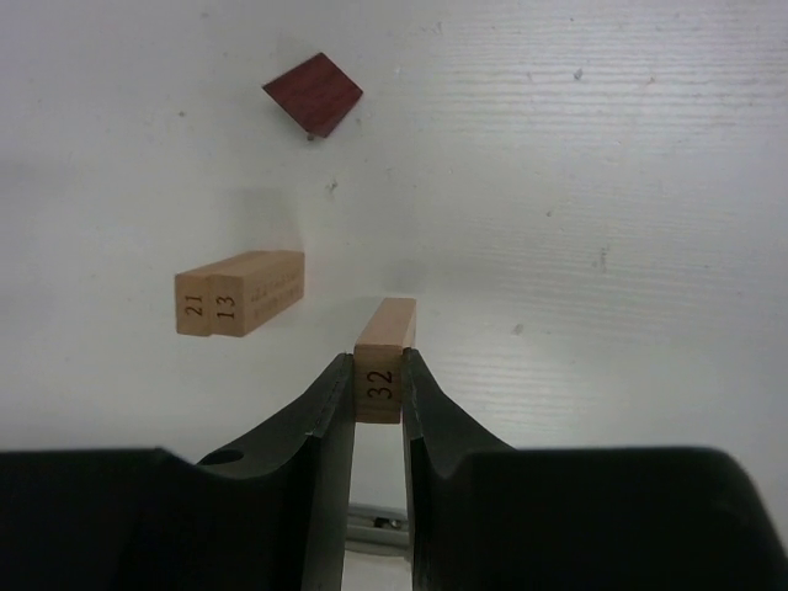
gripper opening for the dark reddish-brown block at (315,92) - 31 millimeters
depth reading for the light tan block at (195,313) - 192 millimeters
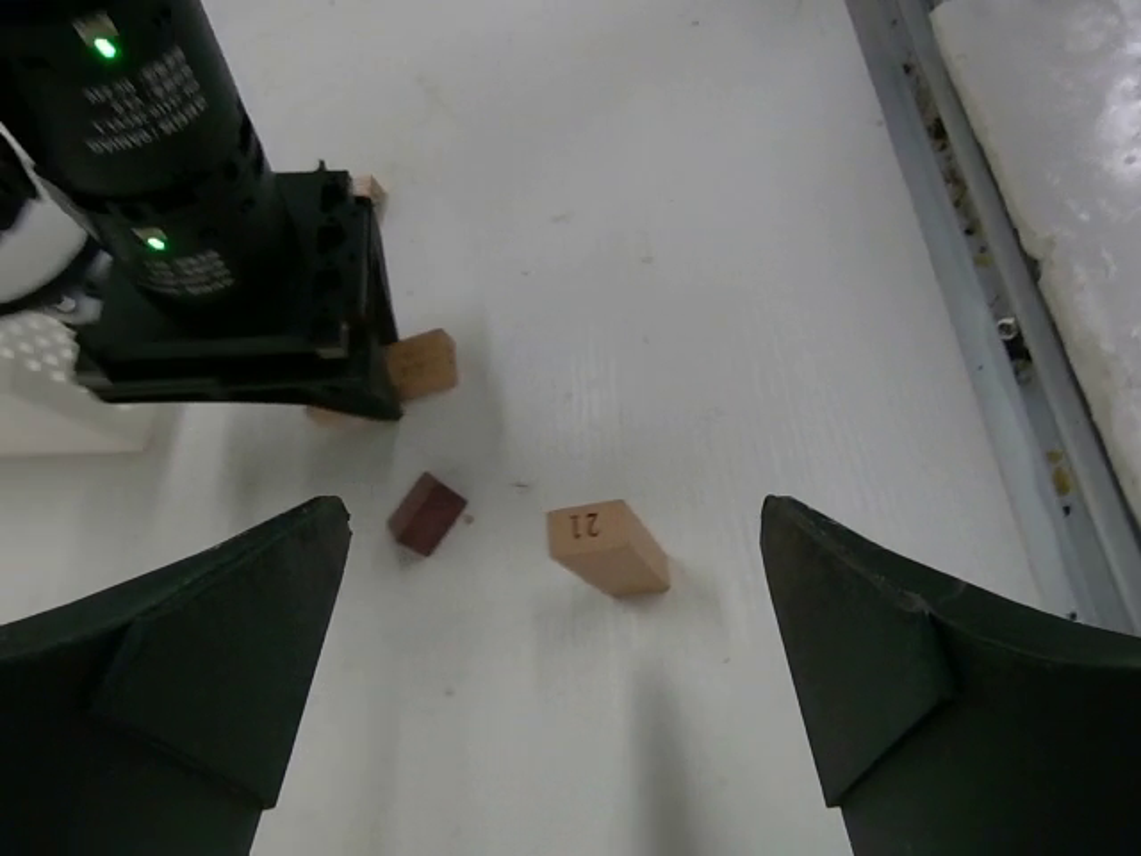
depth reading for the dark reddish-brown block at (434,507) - 289 millimeters
